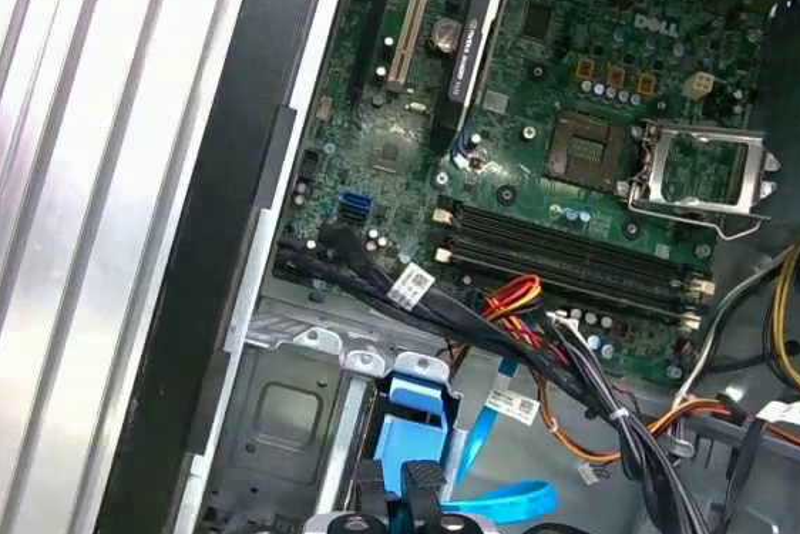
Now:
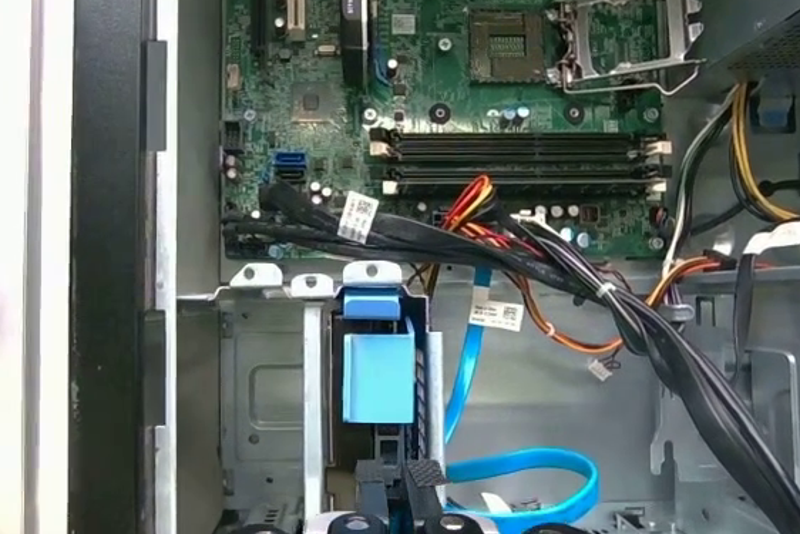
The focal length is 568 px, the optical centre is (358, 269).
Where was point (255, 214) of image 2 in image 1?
[310, 244]
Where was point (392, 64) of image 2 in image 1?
[475, 139]
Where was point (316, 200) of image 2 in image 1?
[370, 246]
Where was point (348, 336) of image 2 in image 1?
[388, 417]
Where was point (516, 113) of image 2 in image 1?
[578, 215]
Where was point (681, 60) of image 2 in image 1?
[746, 212]
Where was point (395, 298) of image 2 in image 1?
[437, 393]
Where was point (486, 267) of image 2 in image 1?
[513, 360]
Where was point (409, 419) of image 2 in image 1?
hidden
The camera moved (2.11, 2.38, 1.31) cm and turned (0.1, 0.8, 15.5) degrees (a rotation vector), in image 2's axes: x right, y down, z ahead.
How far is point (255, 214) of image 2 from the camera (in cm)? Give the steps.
Same point in image 1: (310, 244)
Lens distortion: small
Corrected for the turn = (310, 244) rotated by (-0.1, -0.8, -15.5) degrees = (297, 260)
Disparity in y = 260 - 214 = 46 px
Pixels from centre = 260 - 269 = -9 px
Depth = (focal length · move down - pixels from centre · move ahead) / disparity = (568 · 2.38 - (-9) · 1.31) / 46 = (1351.84 - (-11.79)) / 46 = 1363.63 / 46 = 29.6 cm
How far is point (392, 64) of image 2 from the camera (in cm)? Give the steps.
Same point in image 1: (475, 139)
Lens distortion: small
Corrected for the turn = (475, 139) rotated by (-0.1, -0.8, -15.5) degrees = (428, 115)
Disparity in y = 115 - 64 = 51 px
Pixels from centre = 115 - 269 = -154 px
Depth = (focal length · move down - pixels from centre · move ahead) / disparity = (568 · 2.38 - (-154) · 1.31) / 51 = (1351.84 - (-201.74)) / 51 = 1553.58 / 51 = 30.5 cm
